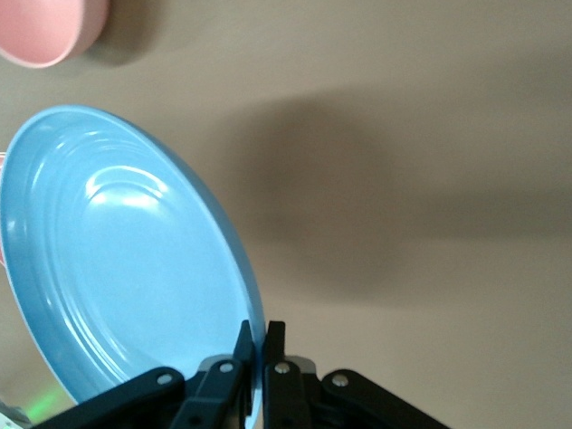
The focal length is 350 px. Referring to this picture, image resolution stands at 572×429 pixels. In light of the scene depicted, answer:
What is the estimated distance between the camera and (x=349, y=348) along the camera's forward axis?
386 millimetres

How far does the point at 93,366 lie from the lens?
23.0cm

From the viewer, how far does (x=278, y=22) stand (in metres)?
0.262

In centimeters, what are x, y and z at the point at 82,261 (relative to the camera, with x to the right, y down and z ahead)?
(-12.8, 2.9, 22.0)

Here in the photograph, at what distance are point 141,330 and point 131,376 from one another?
0.037 m

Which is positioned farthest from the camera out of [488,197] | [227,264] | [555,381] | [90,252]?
[555,381]

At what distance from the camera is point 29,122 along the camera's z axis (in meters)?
0.179

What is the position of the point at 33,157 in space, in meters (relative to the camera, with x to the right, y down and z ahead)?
(-0.140, -0.031, 0.194)

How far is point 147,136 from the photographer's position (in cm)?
15.4

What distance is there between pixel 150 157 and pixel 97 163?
0.040m

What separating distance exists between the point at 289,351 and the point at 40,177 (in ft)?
1.050

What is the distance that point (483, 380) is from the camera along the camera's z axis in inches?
13.72

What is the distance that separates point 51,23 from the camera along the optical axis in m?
0.306

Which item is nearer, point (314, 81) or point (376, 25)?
point (376, 25)

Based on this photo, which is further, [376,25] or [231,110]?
[231,110]

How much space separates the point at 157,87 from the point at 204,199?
0.219 meters

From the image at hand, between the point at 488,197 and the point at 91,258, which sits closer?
the point at 91,258

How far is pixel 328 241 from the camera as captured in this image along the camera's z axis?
0.333m

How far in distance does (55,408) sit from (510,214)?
762mm

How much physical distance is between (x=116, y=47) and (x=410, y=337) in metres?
0.393

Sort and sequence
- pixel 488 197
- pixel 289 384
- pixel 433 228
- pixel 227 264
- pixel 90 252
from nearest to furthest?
pixel 289 384, pixel 227 264, pixel 90 252, pixel 488 197, pixel 433 228

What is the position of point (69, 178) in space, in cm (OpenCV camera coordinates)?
(-12.5, -2.1, 20.1)

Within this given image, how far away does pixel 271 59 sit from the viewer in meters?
0.275
